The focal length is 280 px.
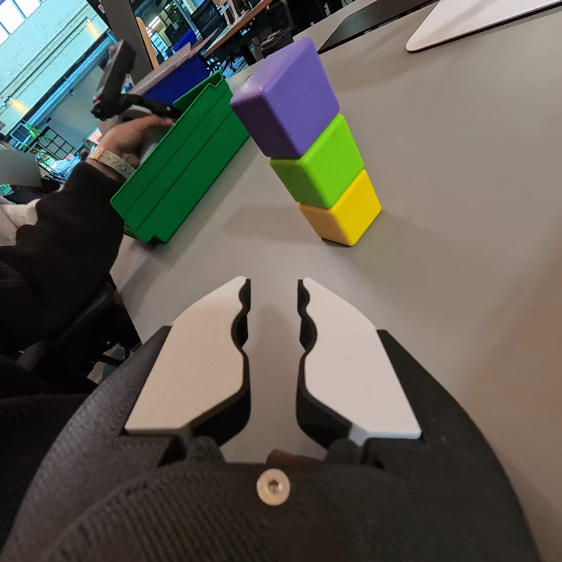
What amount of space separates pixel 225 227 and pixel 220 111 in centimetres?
23.1

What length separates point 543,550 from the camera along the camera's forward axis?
9.3 centimetres

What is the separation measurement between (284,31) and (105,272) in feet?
1.983

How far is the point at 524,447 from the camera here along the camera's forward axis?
11.0 centimetres

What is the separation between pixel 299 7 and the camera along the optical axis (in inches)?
77.72

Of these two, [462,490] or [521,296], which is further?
[521,296]

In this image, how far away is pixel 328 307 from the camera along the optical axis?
0.107 m

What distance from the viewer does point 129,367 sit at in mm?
77

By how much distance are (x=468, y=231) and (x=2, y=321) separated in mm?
514

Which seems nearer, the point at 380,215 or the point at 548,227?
the point at 548,227

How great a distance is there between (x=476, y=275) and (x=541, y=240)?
34 mm

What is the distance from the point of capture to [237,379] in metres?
0.074

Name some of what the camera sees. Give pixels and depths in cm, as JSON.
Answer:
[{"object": "grey table", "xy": [463, 251], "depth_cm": 17.3}, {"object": "black sleeve", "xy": [53, 234], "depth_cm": 39.5}, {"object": "blue bin", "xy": [177, 80], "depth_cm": 79.0}, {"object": "green bin", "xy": [177, 173], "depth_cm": 44.9}, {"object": "yellow cube", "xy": [345, 209], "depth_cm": 20.2}, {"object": "lime green cube", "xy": [320, 162], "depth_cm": 17.7}]

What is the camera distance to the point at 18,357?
369 mm

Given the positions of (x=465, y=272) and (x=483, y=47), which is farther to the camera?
(x=483, y=47)

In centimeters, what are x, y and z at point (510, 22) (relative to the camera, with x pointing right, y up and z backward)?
(21.2, 23.9, -27.6)

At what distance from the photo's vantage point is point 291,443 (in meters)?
0.162

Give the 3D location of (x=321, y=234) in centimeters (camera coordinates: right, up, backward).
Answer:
(3.4, 3.9, -24.2)
